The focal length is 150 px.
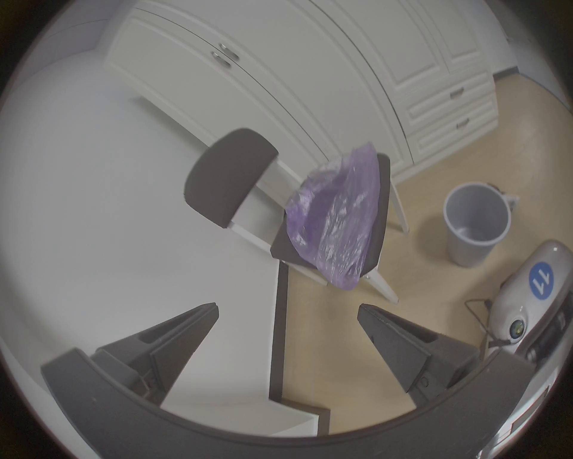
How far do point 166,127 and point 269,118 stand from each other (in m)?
0.783

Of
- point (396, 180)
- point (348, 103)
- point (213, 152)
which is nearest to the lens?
point (213, 152)

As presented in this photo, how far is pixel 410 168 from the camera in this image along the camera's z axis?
0.688 m

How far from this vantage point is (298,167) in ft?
2.519

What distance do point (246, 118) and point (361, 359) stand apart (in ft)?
3.720

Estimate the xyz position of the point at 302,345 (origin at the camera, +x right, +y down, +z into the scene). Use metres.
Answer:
(0.085, 0.594, 0.681)

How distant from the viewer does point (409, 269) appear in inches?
21.12

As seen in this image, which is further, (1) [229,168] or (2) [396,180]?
(2) [396,180]

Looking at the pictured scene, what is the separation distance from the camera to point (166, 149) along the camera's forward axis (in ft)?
2.367

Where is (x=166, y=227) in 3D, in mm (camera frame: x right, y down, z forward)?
(-540, -13, 595)

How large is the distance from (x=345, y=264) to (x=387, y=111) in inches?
28.54

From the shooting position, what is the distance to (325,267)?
28.4 centimetres

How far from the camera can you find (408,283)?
509 mm

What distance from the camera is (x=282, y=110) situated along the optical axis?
1.836 ft

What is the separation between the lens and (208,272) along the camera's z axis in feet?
2.165

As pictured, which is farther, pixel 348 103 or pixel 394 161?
pixel 394 161

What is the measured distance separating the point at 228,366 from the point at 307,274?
0.553 m

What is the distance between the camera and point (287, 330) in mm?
800

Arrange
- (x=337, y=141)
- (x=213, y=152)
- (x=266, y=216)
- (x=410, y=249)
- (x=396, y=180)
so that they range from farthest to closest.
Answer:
(x=266, y=216) → (x=396, y=180) → (x=337, y=141) → (x=410, y=249) → (x=213, y=152)

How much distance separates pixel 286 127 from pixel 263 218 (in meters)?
0.646

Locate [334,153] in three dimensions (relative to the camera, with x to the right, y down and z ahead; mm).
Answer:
(239, -378, 694)

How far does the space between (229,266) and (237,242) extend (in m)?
0.158

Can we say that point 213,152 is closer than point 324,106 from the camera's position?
Yes
